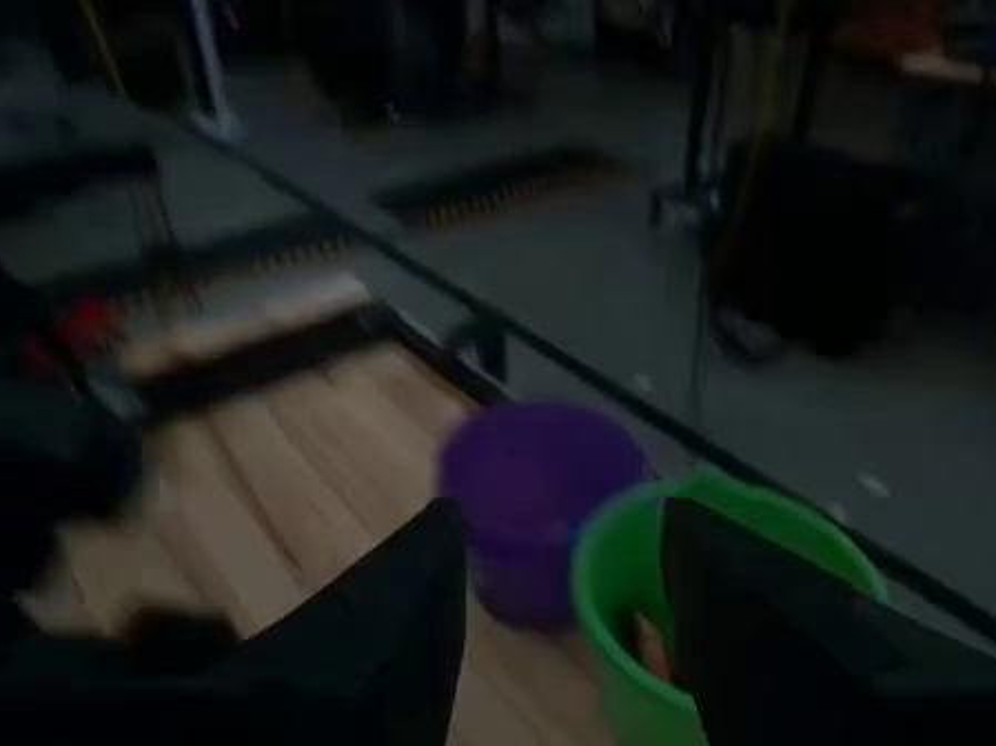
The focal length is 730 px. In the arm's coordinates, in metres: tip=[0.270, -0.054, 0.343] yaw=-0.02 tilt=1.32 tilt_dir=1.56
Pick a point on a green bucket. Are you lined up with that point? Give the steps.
Green bucket: at (622, 676)
Spot straight below the gripper: below the image
Error right in the image: about 0.036 m
Error up in the image: about 0.133 m
Image right, in the arm's axes = (cos(yaw), sin(yaw)) = (cos(-0.02), sin(-0.02)) = (1.000, -0.020)
Image up, in the arm's axes = (-sin(yaw), cos(yaw)) = (0.020, 1.000)
Move = error right * image right + error up * image up = 0.036 * (1.000, -0.020) + 0.133 * (0.020, 1.000) = (0.039, 0.132) m
Target = tip + move = (0.270, -0.054) + (0.039, 0.132) = (0.309, 0.078) m
Length of the move = sqrt(0.039^2 + 0.132^2) = 0.138 m
Lined up (within 0.02 m)? 0.138 >= 0.02, so no
